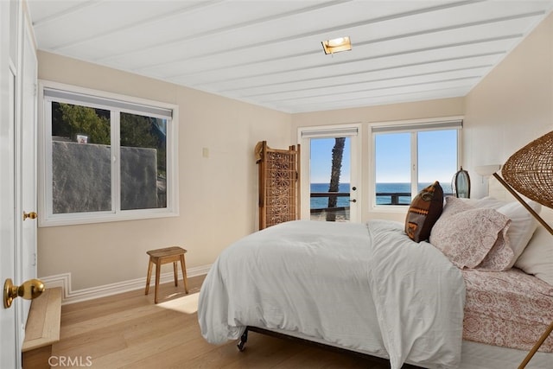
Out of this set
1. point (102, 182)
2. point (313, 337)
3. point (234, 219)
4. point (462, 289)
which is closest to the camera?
point (462, 289)

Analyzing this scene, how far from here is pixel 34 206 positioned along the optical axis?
2.63m

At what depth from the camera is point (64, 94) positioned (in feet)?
9.91

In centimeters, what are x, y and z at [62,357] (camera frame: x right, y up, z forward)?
(-140, -113, 212)

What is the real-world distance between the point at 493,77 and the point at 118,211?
13.5ft

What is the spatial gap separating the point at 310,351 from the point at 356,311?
66 cm

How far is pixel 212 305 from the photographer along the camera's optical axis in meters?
2.17

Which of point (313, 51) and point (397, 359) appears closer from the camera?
point (397, 359)

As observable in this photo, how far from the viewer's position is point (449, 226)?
194 centimetres

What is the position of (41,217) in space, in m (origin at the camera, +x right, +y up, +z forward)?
(-2.09, -0.29, 2.88)

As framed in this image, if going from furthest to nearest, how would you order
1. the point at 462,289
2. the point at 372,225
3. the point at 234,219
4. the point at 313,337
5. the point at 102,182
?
the point at 234,219
the point at 102,182
the point at 372,225
the point at 313,337
the point at 462,289

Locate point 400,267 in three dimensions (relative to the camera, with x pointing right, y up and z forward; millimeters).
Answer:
(662, -443, 1723)

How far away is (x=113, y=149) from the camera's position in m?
3.39

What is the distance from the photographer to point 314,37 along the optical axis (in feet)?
8.65

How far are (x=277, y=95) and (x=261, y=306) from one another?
3.11 metres

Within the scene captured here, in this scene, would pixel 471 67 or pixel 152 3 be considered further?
pixel 471 67

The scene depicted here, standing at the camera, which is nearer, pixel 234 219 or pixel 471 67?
pixel 471 67

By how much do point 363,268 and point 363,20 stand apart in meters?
1.77

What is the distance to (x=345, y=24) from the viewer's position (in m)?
2.43

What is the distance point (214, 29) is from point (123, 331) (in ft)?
8.02

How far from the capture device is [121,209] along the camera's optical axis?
137 inches

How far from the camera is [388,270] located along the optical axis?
174 centimetres

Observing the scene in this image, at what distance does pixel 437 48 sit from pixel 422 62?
334 millimetres
